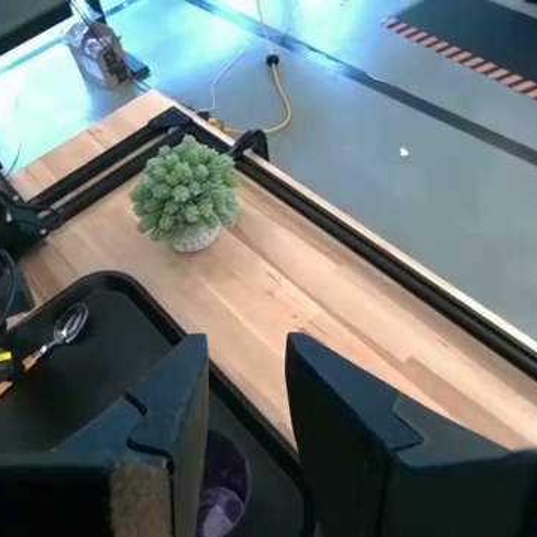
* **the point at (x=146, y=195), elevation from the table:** 4 in
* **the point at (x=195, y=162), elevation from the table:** 5 in
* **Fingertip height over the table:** 18 in
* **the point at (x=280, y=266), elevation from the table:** 0 in
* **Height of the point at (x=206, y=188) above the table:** 4 in
